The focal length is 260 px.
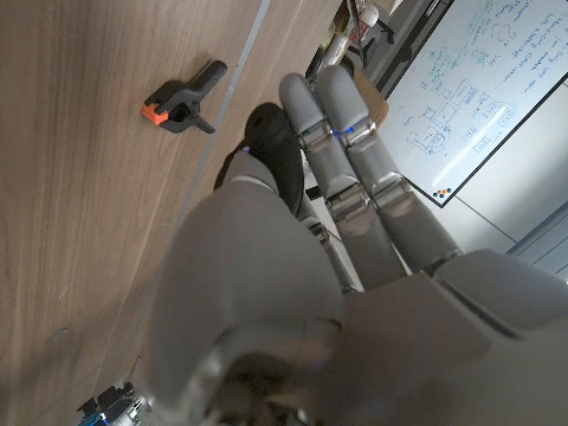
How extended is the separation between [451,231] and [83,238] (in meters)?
2.559

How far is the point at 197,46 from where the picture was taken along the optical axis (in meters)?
0.306

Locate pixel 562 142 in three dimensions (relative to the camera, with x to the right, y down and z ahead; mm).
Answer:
(1949, -448, 1866)

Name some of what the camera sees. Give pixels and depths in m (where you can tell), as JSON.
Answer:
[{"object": "clamp", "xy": [184, 105], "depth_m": 0.319}, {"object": "air blower", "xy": [272, 149]}]

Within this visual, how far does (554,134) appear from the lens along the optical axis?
1.871 m

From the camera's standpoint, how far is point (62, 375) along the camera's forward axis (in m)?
0.488

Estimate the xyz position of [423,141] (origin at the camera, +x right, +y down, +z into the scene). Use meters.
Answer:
(1.006, -0.472, 1.928)

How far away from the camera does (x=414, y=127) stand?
1922 millimetres

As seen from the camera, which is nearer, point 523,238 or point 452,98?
point 452,98

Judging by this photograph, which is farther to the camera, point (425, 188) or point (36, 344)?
point (425, 188)

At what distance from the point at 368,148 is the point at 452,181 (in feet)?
7.152

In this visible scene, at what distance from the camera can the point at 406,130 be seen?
1949 mm

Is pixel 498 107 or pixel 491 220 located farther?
pixel 491 220

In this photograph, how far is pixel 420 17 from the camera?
5.792ft

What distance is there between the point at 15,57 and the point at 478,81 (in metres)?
2.215

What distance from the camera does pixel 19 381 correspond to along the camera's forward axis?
1.264 feet

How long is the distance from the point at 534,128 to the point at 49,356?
2735 mm

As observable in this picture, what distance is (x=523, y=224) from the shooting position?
205.0 centimetres
